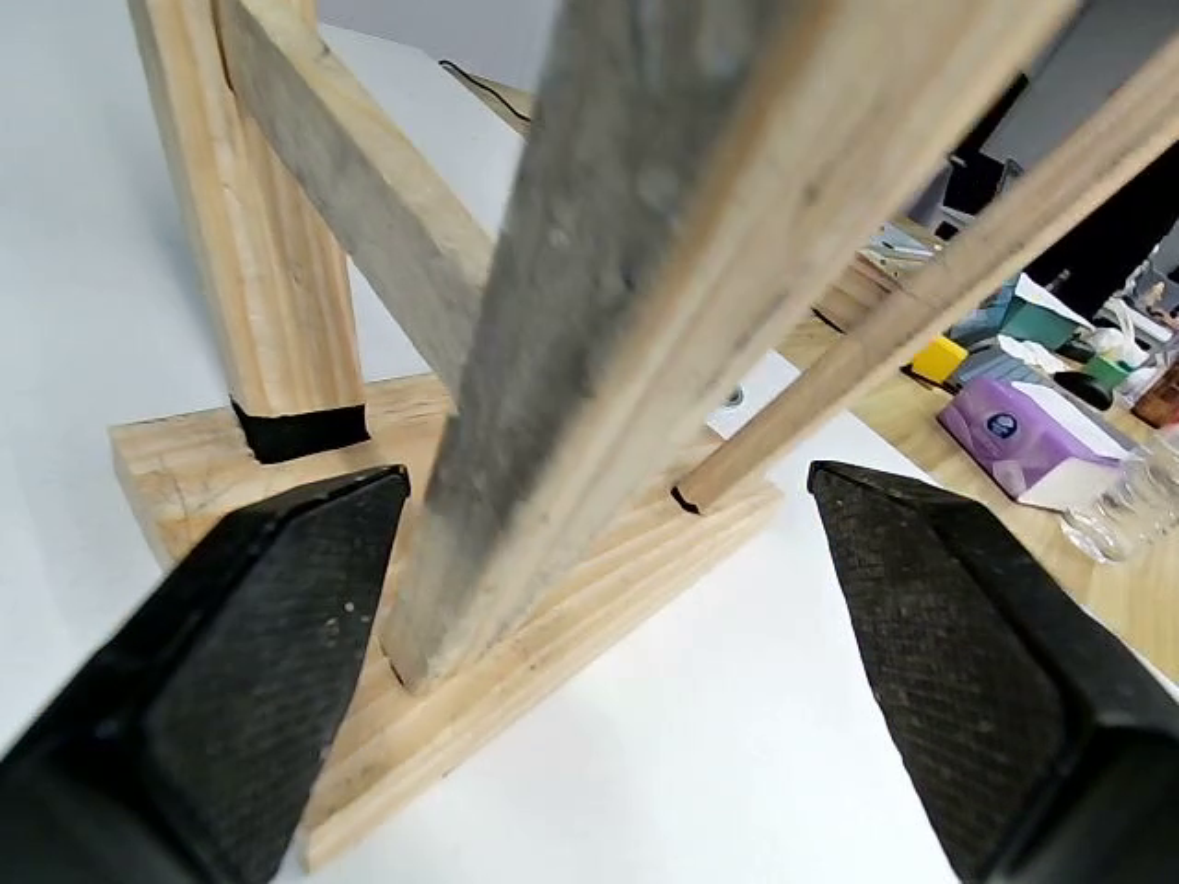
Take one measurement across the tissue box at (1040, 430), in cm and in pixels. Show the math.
Actual size: about 10.1 cm
Opposite edges: (995, 480), (1068, 401)
Size in pixels = sqrt((1068 - 995)^2 + (480 - 401)^2) = 108 px
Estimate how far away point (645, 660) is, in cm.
20.9
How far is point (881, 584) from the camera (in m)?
0.079
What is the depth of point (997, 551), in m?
0.063
